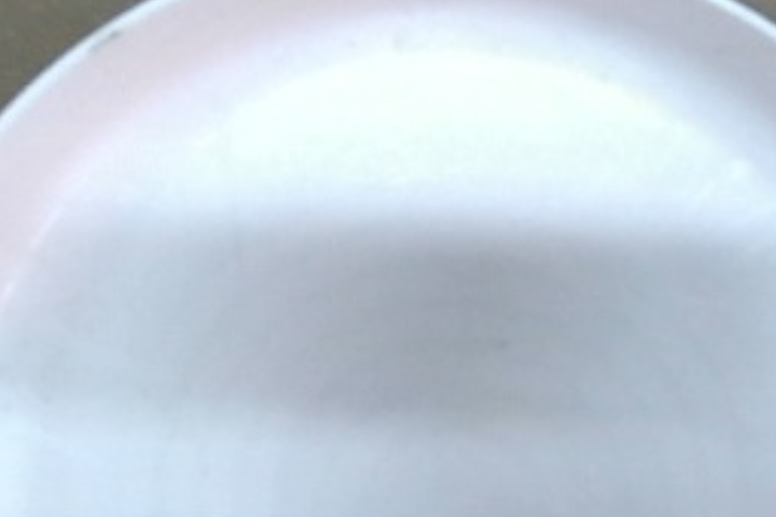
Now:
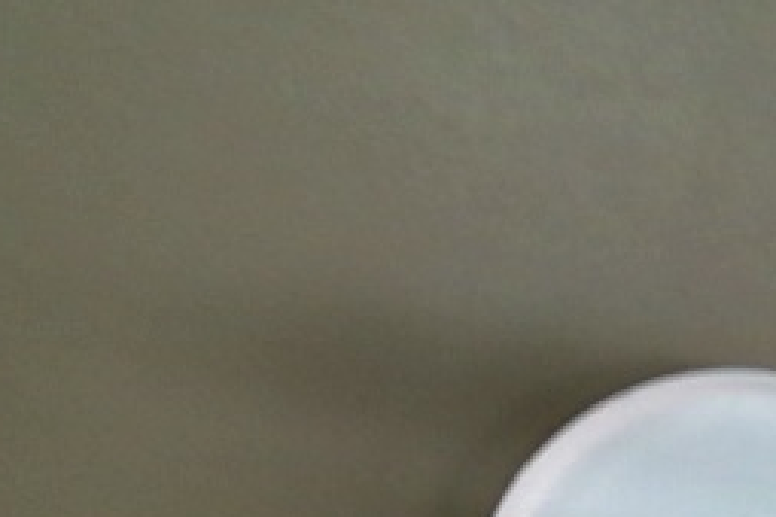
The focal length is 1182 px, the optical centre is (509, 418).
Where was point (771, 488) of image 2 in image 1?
[511, 263]
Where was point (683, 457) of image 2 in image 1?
[303, 220]
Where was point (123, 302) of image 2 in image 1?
out of view
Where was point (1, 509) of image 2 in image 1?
out of view
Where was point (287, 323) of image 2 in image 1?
out of view
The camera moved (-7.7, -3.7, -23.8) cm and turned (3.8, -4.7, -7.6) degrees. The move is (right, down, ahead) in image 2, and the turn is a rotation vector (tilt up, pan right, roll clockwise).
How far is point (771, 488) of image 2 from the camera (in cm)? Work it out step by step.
In image 1: (511, 263)
Lens distortion: small
Corrected for the turn = (511, 263) rotated by (-3.8, 4.7, 7.6) degrees = (623, 350)
Parallax in x = 623 - 771 = -148 px
Pixels from centre = 623 - 509 = 114 px
Depth = (focal length · move right - pixels from centre · move ahead) / parallax = (1182 · (-7.7) - 114 · (-23.8)) / (-148) = (-9101.4 - (-2713.2)) / (-148) = -6388.2 / (-148) = 43.2 cm
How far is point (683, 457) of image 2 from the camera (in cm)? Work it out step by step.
In image 1: (303, 220)
Lens distortion: small
Corrected for the turn = (303, 220) rotated by (-3.8, 4.7, 7.6) degrees = (425, 283)
Parallax in x = 425 - 683 = -258 px
Pixels from centre = 425 - 509 = -84 px
Depth = (focal length · move right - pixels from centre · move ahead) / parallax = (1182 · (-7.7) - (-84) · (-23.8)) / (-258) = (-9101.4 - 1999.2) / (-258) = -11100.6 / (-258) = 43.0 cm
